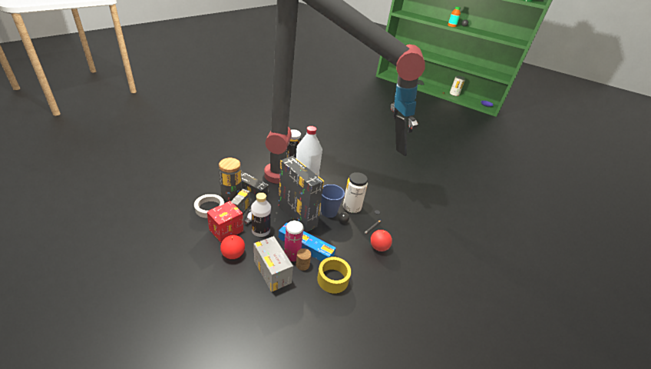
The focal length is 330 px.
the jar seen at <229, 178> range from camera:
116.8 centimetres
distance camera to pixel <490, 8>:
204.4 centimetres
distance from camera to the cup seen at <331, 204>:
118.4 centimetres
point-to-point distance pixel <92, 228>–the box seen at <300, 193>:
67.0 centimetres
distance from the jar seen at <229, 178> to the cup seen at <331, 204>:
36.6 centimetres
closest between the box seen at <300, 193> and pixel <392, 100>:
the box seen at <300, 193>
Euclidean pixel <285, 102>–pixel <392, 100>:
118.6 centimetres
